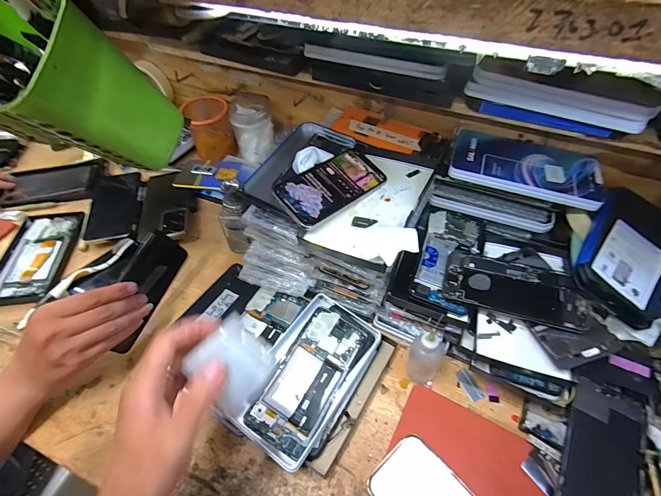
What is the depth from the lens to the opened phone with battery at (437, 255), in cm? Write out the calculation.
Edge pixels: (458, 213), (437, 305)
True size parallel to the image plane ≈ 12.7 cm
Size in pixels = √((458 - 437)² + (305 - 213)²) = 94 px
Focal length ≈ 340 px
Depth = focal length · true size / size in pixels = 340 · 12.7 / 94 = 45.9 cm
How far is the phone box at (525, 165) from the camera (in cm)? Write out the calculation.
Edge pixels: (452, 151), (603, 187)
True size parallel to the image plane ≈ 20.9 cm
Size in pixels = √((603 - 452)² + (187 - 151)²) = 155 px
Depth = focal length · true size / size in pixels = 340 · 20.9 / 155 = 45.8 cm
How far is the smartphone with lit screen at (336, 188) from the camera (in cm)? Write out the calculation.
Edge pixels: (287, 209), (370, 160)
True size parallel to the image plane ≈ 12.3 cm
Size in pixels = √((370 - 287)² + (209 - 160)²) = 96 px
Depth = focal length · true size / size in pixels = 340 · 12.3 / 96 = 43.6 cm
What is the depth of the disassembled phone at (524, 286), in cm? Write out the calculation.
Edge pixels: (444, 274), (588, 307)
True size parallel to the image plane ≈ 18.1 cm
Size in pixels = √((588 - 444)² + (307 - 274)²) = 148 px
Depth = focal length · true size / size in pixels = 340 · 18.1 / 148 = 41.6 cm
